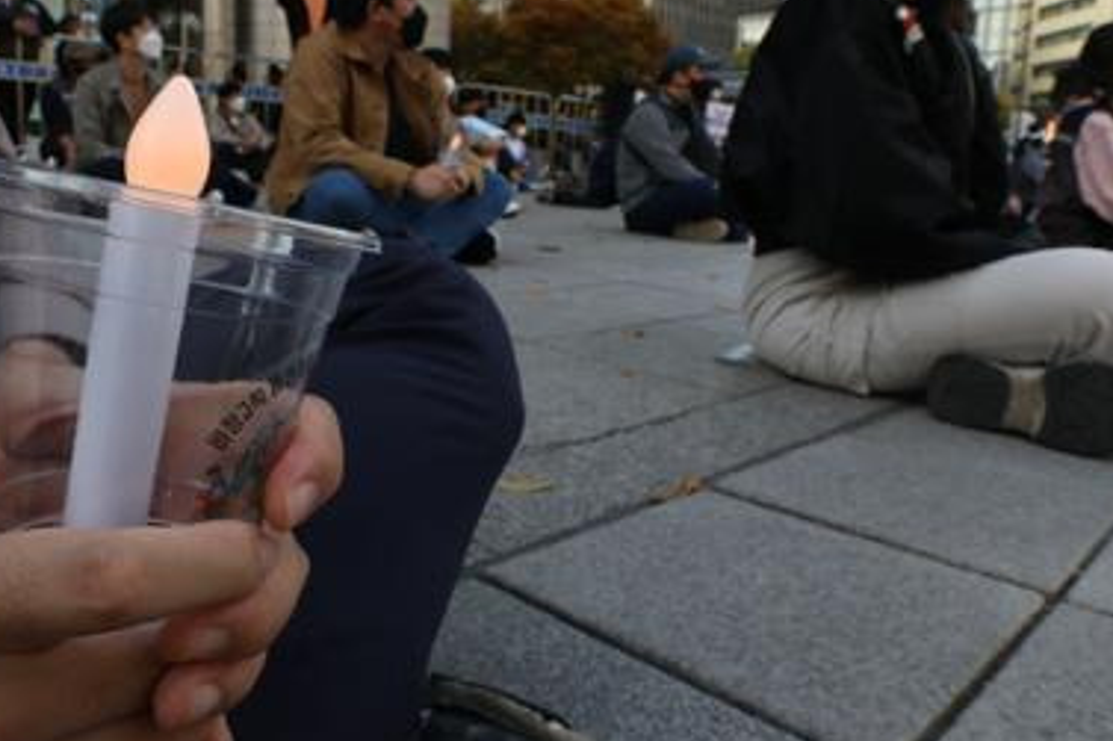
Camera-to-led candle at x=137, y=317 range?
0.35 m.

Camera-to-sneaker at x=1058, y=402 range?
1.24 m.

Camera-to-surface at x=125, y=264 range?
0.34 m.

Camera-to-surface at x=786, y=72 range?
1.44 m.

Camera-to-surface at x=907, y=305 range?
1.39 m.

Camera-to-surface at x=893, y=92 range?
1.32 m.

